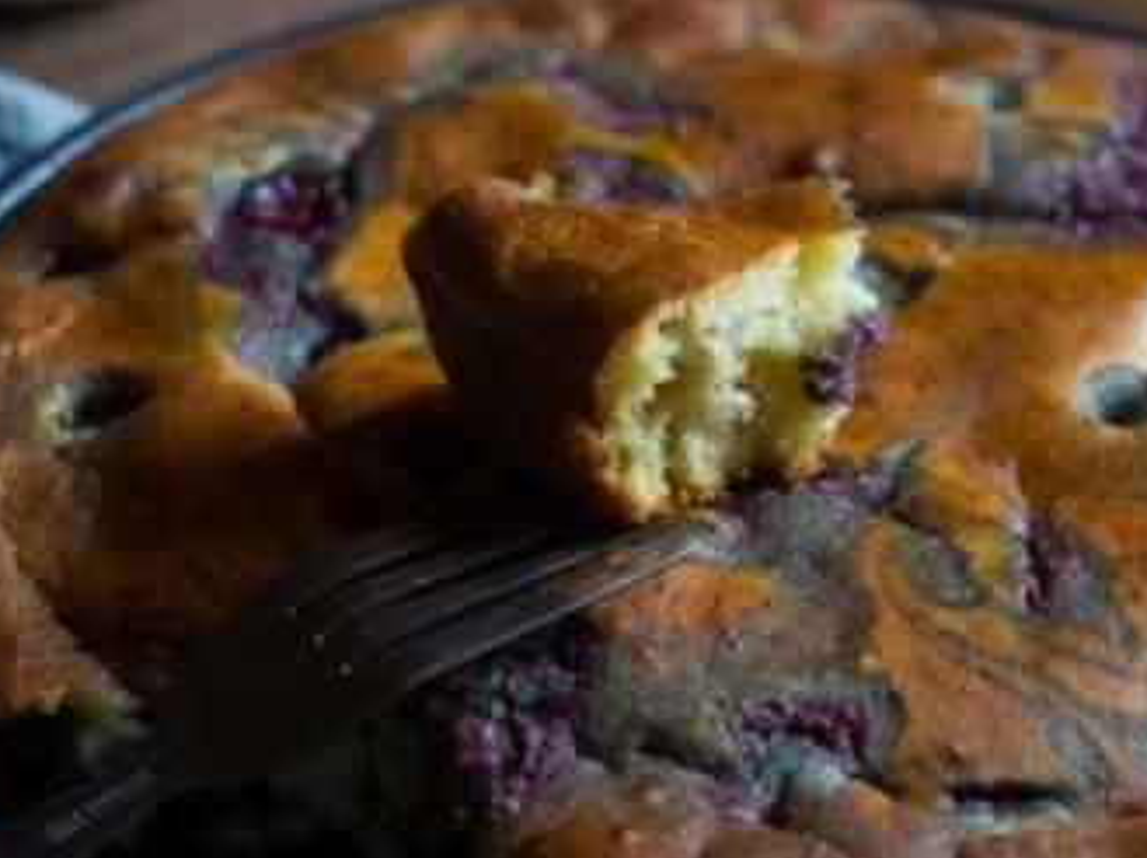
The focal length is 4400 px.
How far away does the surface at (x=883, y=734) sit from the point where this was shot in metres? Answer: 0.543m.
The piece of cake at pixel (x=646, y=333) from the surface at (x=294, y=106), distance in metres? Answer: 0.119m.
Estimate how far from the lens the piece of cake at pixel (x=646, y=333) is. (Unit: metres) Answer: 0.552m.
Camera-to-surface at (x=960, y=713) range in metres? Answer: 0.545m.
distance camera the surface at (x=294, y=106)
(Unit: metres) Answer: 0.654m.
